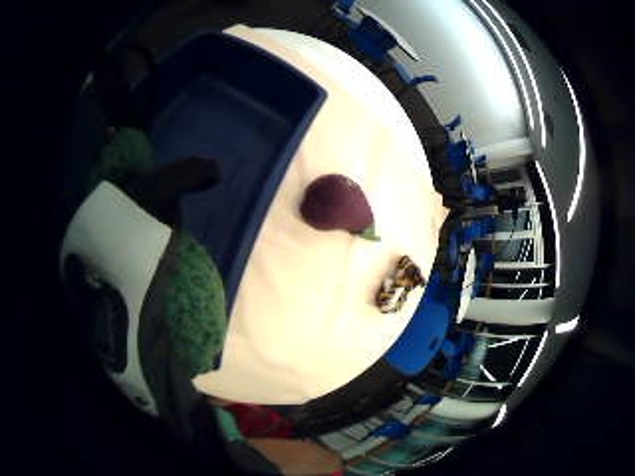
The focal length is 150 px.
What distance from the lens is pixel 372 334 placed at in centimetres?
35.0

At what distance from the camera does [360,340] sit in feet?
1.07
